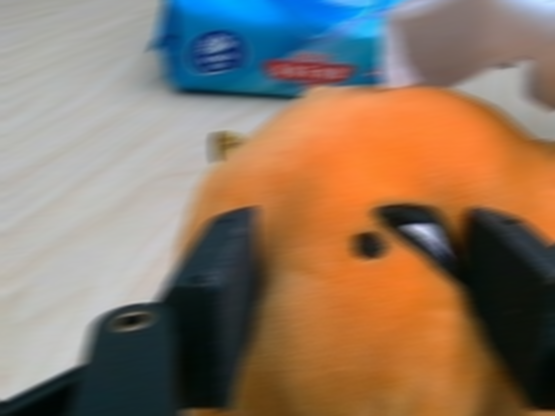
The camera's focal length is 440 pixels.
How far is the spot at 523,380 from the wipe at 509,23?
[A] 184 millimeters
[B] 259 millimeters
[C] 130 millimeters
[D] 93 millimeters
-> D
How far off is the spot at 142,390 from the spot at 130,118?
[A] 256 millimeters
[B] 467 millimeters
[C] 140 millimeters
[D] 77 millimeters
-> A
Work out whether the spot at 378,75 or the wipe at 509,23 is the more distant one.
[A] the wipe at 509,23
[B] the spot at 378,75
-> B
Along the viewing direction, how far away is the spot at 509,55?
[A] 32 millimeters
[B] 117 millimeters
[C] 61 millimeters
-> B
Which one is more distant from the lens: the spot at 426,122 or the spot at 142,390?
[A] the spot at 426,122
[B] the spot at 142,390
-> A
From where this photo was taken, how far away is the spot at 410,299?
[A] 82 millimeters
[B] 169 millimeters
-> A
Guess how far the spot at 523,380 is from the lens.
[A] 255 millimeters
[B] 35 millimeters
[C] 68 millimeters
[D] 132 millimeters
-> C
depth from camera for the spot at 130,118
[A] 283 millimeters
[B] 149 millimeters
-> A
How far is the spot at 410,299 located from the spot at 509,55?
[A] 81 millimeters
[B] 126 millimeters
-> A
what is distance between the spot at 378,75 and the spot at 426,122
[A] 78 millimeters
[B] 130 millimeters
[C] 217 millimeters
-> C
